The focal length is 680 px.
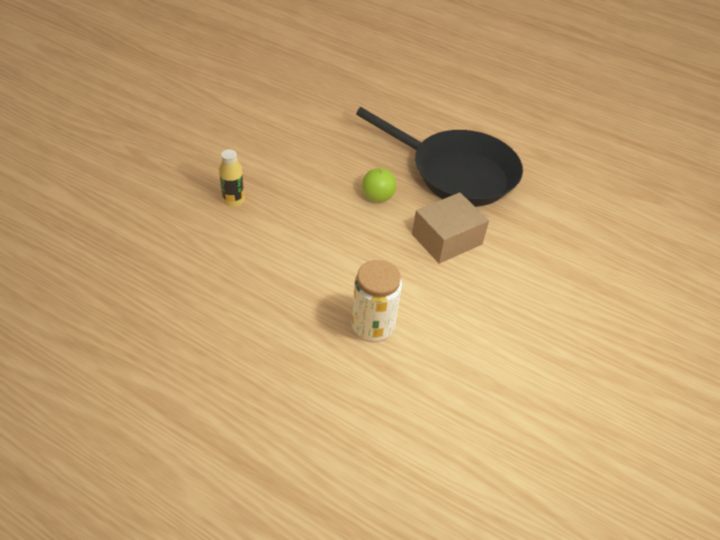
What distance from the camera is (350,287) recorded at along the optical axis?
1.30 m

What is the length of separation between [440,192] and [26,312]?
0.84m

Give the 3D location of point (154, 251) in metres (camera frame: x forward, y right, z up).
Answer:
(1.327, -0.402, 0.036)

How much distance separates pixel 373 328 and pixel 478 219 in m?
0.34

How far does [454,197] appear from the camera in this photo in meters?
1.38

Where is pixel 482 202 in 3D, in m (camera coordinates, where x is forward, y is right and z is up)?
(1.451, 0.263, 0.143)

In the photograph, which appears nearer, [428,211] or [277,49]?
[428,211]

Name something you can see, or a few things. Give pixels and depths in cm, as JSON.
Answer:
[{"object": "bottle", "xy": [231, 179], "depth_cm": 137.0}, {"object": "pan", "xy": [460, 162], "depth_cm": 156.4}, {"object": "jar", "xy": [375, 300], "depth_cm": 112.5}, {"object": "box", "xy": [449, 228], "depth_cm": 132.1}]

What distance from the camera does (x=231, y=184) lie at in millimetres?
1379

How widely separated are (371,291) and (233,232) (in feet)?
1.29

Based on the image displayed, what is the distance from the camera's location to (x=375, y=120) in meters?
1.55

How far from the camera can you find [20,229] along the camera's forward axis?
4.414 ft

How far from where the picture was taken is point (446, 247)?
1322mm

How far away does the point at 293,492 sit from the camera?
1019mm

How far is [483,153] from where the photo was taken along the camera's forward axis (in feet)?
5.20

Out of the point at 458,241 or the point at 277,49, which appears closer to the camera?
the point at 458,241

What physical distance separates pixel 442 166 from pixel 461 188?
0.273ft

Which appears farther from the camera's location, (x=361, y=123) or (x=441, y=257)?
(x=361, y=123)
